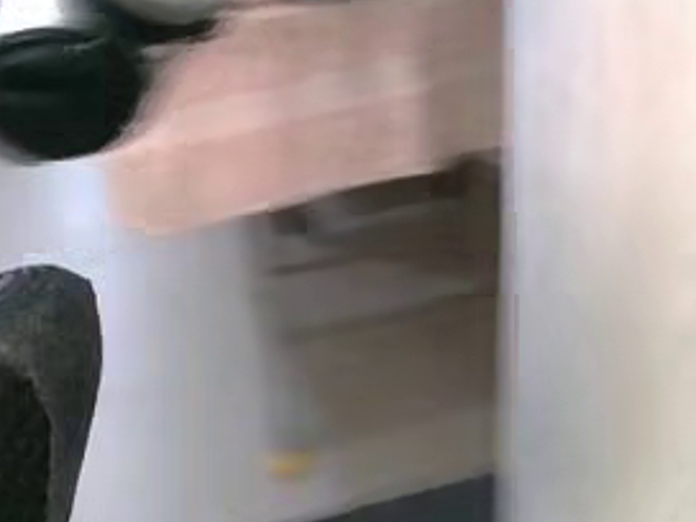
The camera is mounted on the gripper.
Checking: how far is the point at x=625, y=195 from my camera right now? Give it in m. That's 0.190 m.
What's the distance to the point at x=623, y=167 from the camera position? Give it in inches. It's about 7.4 in away.
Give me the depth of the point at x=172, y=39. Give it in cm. About 33.9 cm.
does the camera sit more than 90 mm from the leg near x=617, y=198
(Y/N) Y
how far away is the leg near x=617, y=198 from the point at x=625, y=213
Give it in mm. Straight line: 3 mm.
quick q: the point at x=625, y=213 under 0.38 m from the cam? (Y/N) Y
